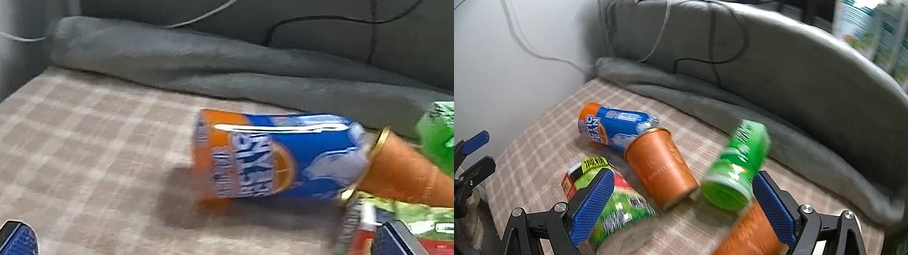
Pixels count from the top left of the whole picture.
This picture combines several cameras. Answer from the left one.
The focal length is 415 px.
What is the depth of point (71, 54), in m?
0.41
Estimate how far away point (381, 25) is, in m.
0.40
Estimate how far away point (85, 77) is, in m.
0.42
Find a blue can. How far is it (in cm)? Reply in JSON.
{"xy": [280, 157], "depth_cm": 27.4}
